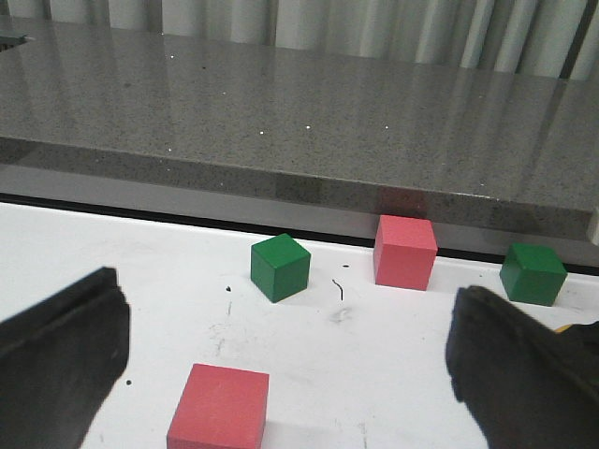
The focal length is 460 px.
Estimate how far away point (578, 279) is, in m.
0.577
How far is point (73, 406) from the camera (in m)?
0.081
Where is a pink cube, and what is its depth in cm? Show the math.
Pixel: (406, 243)
Edge pixels: (401, 286), (409, 218)
Apparent size = sqrt((409 - 401)^2 + (286 - 218)^2) = 68 px
Real size ≈ 8.1 cm
Depth = focal length * real size / apparent size = 460 * 8.1 / 68 = 54.8 cm
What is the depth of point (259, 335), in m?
0.461
